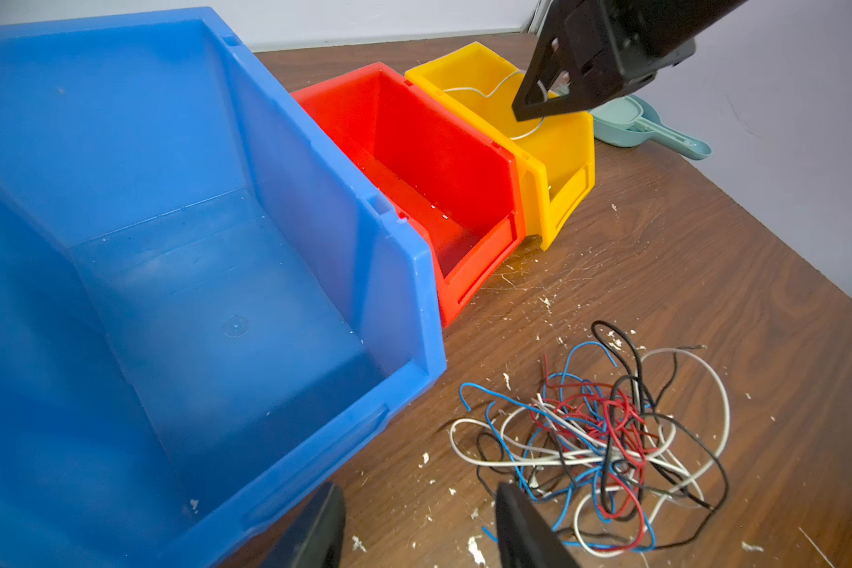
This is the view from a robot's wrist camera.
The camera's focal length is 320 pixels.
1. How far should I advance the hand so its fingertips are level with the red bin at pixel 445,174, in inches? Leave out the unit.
9.7
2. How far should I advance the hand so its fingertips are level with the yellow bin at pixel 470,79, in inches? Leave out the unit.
13.5
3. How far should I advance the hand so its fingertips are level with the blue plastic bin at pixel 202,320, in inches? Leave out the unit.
5.1
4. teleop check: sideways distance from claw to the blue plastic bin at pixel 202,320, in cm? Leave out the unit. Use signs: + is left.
14.6
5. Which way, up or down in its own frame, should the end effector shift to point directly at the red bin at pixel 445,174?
up
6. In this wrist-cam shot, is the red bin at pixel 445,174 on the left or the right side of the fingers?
right
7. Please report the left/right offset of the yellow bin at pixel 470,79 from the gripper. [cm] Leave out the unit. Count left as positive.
-5.8
